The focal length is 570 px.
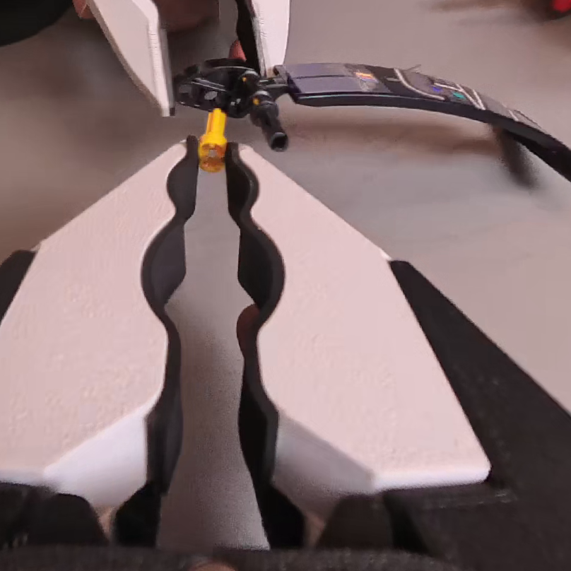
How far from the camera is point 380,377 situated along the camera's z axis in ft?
0.260

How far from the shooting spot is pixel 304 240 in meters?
0.100

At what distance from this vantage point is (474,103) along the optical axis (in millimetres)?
161

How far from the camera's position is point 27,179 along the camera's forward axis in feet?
0.828

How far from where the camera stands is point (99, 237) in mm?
96

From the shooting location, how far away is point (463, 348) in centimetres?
8.5

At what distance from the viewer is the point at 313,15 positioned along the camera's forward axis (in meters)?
0.249

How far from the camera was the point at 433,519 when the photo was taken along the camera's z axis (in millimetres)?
66
